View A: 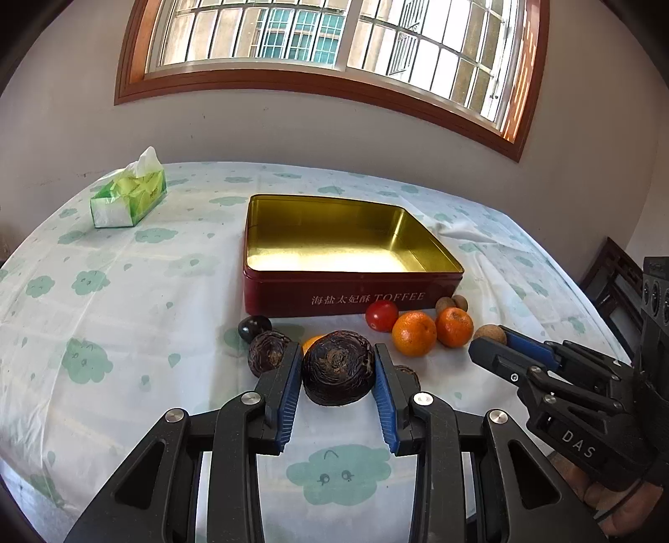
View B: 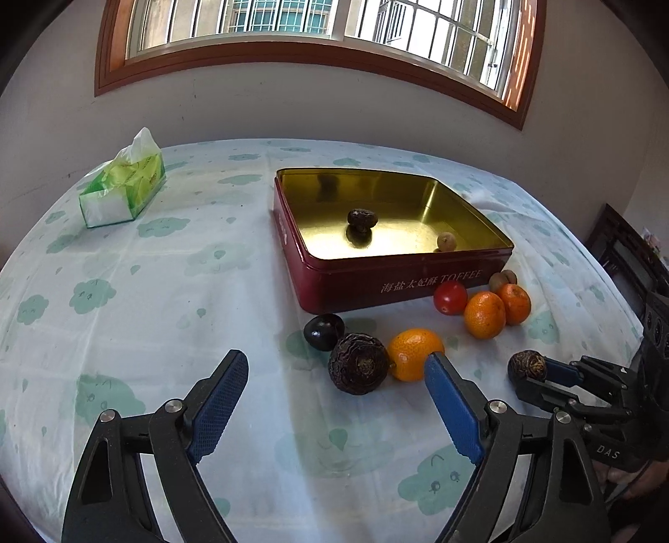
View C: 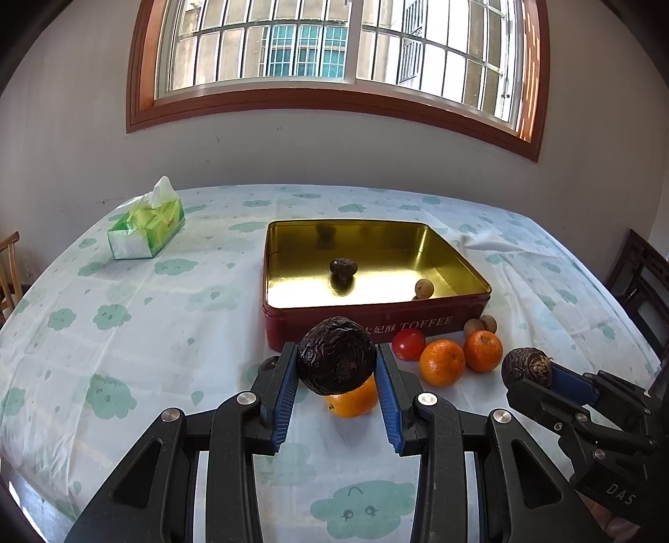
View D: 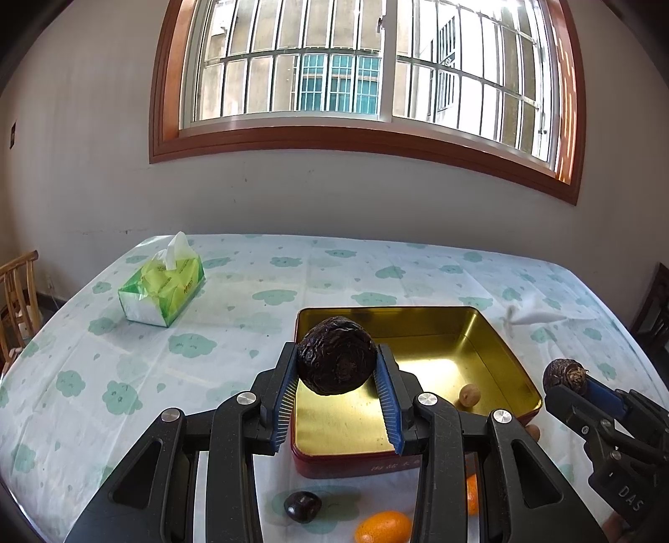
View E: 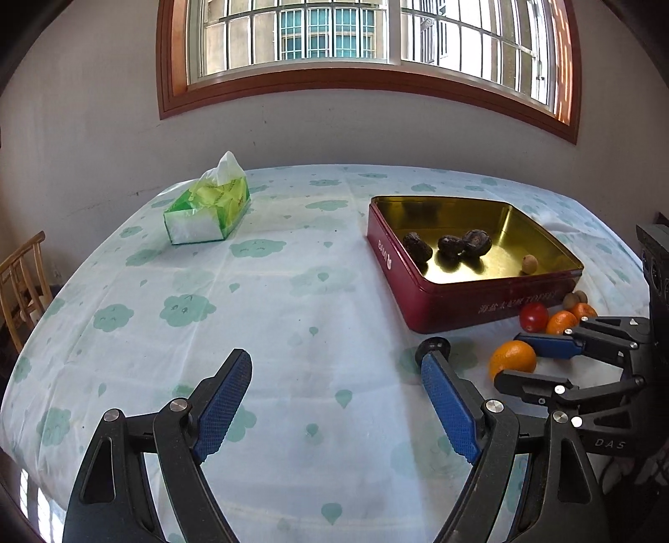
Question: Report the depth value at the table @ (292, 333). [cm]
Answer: The camera is 20 centimeters from the table @ (292, 333).

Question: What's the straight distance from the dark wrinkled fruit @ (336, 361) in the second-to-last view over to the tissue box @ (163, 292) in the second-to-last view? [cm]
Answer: About 31 centimeters, straight-line.

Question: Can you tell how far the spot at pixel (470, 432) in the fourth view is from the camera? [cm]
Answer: Somewhere near 6 centimeters.

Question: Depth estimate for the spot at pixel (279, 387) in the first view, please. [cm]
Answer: Its depth is about 9 centimeters.

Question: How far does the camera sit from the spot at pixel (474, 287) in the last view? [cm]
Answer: That's 17 centimeters.

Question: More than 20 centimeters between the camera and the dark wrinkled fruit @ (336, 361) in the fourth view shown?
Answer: No

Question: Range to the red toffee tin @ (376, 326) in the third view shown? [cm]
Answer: The red toffee tin @ (376, 326) in the third view shown sits about 22 centimeters away.

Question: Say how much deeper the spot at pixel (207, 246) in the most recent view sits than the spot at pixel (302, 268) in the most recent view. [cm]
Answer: 4 centimeters behind.

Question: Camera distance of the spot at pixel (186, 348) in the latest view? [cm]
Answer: 19 centimeters, roughly.

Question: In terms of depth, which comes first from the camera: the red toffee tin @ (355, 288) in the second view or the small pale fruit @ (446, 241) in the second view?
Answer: Looks like the red toffee tin.

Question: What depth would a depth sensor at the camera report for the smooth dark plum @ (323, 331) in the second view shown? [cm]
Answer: The depth is 16 centimeters.

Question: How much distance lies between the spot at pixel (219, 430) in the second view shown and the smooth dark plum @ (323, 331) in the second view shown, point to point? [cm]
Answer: It comes to 9 centimeters.

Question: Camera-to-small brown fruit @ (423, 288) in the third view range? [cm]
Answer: About 29 centimeters.

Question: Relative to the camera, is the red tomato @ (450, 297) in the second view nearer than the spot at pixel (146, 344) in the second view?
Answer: No

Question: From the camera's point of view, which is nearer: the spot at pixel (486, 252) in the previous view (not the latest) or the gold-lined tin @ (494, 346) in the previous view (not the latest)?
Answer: That would be the gold-lined tin @ (494, 346) in the previous view (not the latest).

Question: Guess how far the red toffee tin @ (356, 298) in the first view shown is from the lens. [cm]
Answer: Around 24 centimeters.

